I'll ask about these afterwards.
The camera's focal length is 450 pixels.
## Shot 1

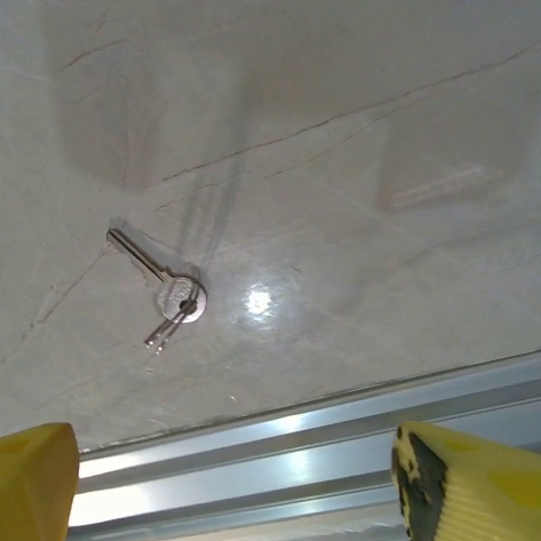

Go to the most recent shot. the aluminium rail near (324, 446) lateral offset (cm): right: 4
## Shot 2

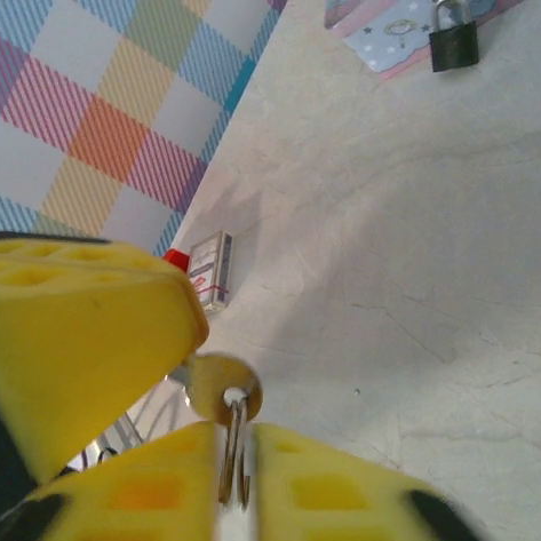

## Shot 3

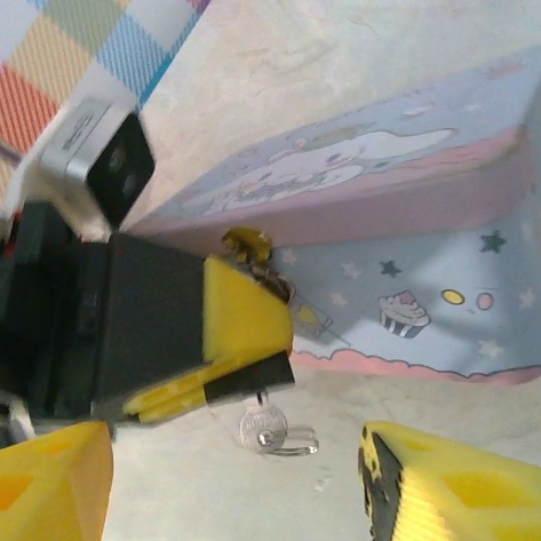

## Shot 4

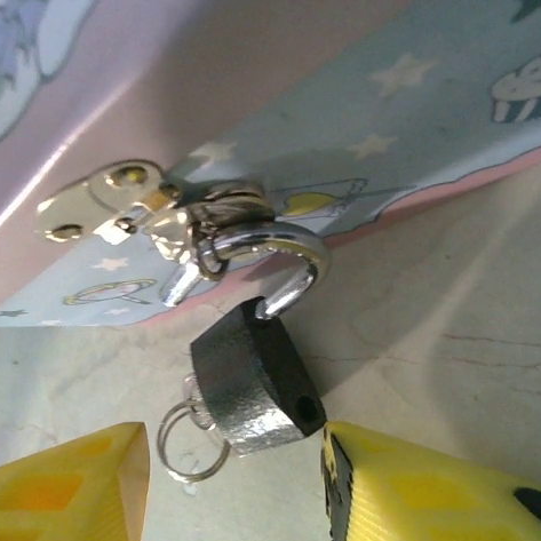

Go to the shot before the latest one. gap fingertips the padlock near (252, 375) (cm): 7
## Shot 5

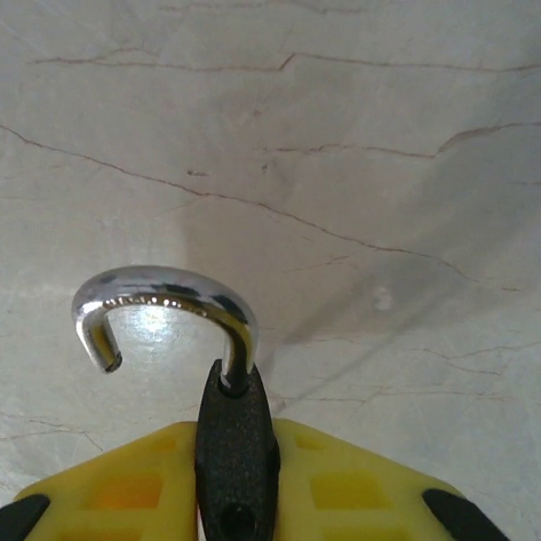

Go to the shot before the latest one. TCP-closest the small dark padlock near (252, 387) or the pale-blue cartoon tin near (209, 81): small dark padlock
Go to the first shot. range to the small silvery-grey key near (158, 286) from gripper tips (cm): 7
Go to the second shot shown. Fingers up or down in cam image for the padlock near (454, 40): up
